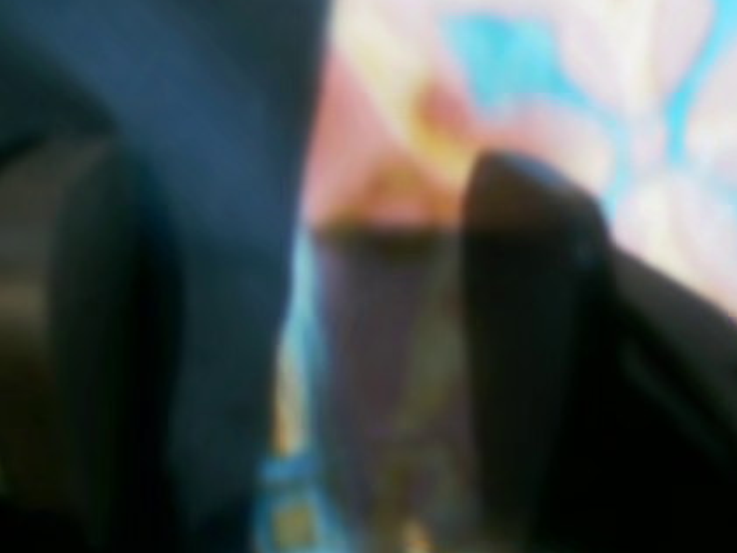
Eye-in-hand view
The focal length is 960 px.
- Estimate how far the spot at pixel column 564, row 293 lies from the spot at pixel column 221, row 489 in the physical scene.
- around 5.2 cm
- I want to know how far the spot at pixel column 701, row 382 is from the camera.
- around 7.7 cm
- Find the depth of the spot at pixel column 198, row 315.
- around 11.7 cm
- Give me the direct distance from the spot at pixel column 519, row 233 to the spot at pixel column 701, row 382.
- around 2.4 cm
